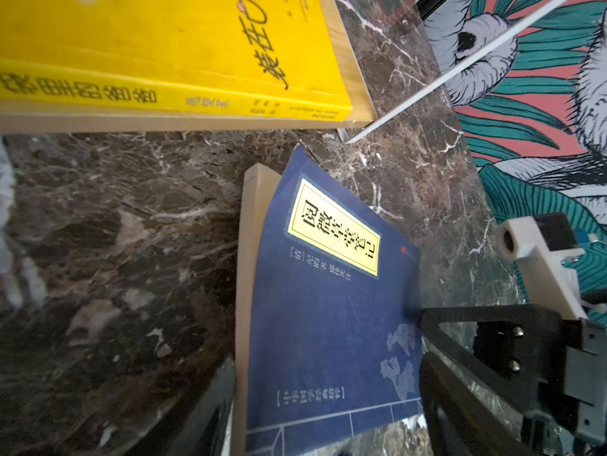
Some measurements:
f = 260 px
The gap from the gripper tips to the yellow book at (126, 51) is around 0.124 metres.
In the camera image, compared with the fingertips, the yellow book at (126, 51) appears higher.
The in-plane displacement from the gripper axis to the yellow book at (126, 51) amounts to 0.066 metres to the left and 0.097 metres up.
